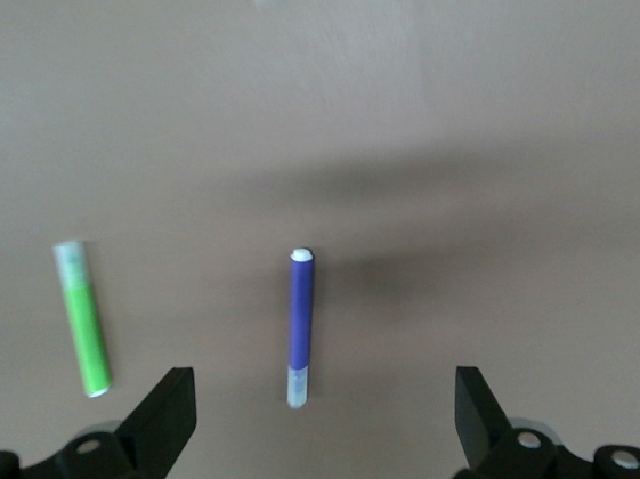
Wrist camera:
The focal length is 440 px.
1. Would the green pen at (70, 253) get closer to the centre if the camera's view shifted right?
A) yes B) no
B
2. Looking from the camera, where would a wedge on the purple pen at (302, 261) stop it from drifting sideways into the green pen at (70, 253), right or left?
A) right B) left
B
